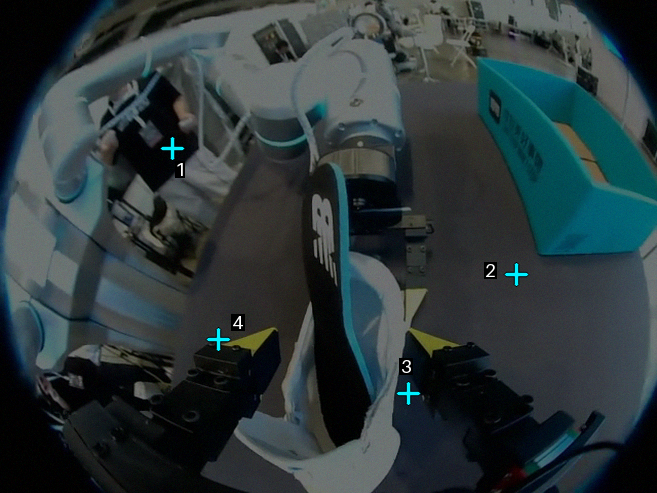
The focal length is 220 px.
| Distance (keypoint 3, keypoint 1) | 135.2 centimeters |
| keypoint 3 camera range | 19.2 centimeters |
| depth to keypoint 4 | 30.9 centimeters |
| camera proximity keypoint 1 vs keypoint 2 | keypoint 2 |
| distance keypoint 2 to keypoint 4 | 46.1 centimeters |
